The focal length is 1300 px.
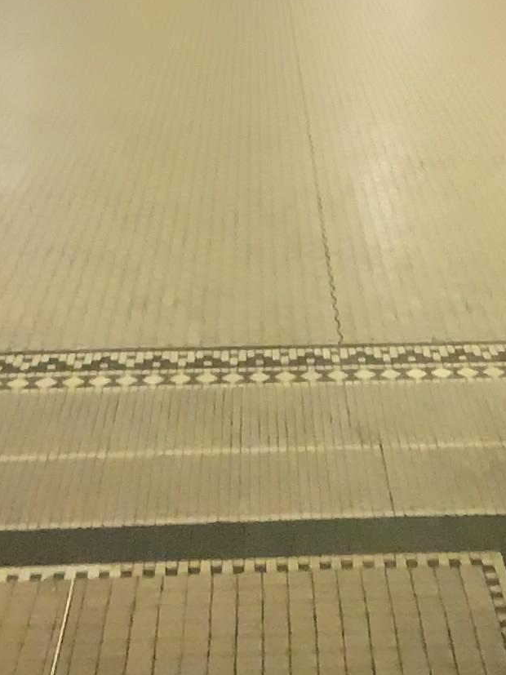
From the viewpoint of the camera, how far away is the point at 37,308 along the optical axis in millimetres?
3505

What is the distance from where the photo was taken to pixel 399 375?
3102 millimetres

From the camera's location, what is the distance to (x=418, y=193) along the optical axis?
14.0ft

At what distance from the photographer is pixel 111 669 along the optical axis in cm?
217

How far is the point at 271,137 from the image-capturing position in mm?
4848

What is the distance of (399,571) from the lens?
240 cm

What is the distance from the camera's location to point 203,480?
107 inches

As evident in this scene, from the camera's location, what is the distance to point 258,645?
2.22m

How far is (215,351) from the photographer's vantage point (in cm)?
326
